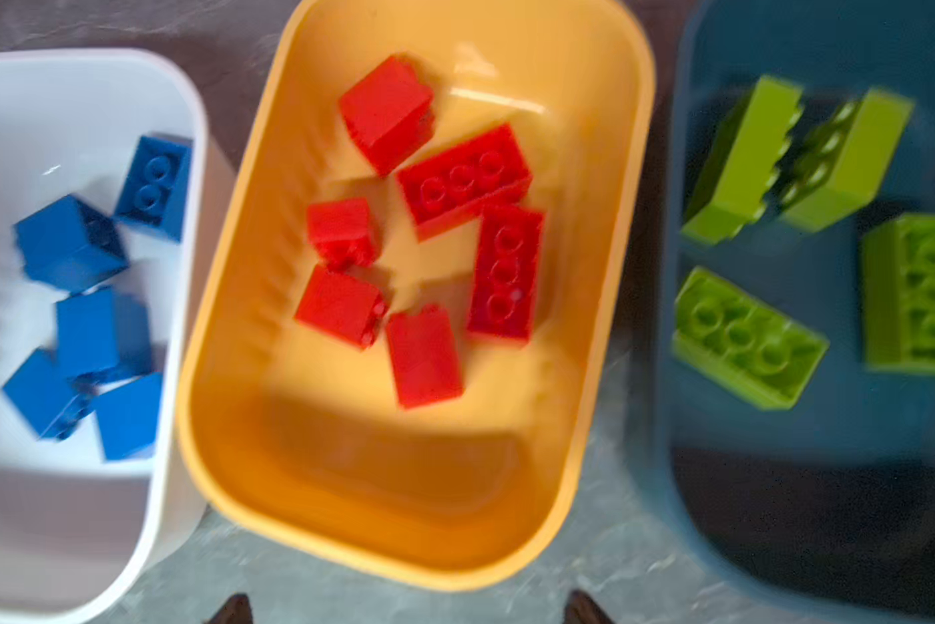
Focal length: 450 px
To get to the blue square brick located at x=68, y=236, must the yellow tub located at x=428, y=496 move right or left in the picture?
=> Left.
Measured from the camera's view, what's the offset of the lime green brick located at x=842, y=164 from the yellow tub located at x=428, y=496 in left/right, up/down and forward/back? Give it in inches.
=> Right 7.2 inches; up 5.8 inches; back 1.2 inches.
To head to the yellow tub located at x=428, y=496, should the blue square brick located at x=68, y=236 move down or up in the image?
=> Down.
